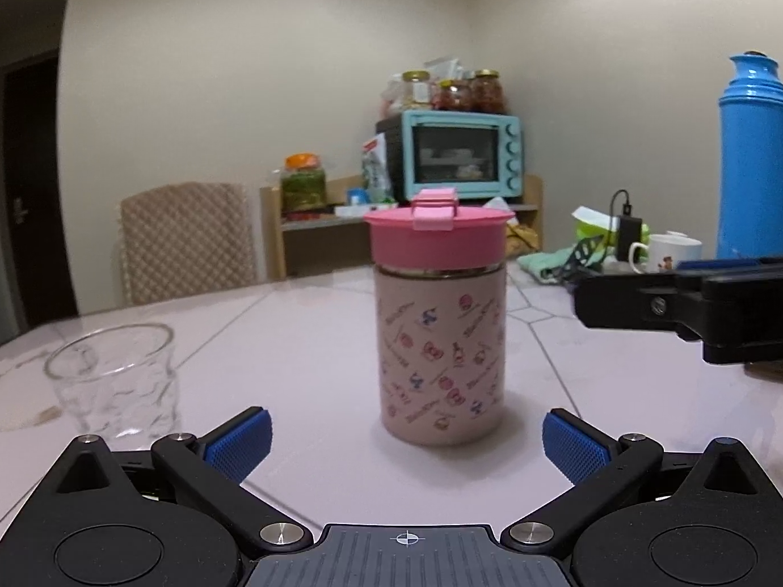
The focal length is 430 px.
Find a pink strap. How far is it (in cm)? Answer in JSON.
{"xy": [434, 208], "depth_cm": 21.7}
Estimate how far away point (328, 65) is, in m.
1.324
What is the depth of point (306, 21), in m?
1.245
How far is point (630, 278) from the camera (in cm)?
12.7
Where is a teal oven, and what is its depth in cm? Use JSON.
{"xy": [469, 152], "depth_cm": 137.3}
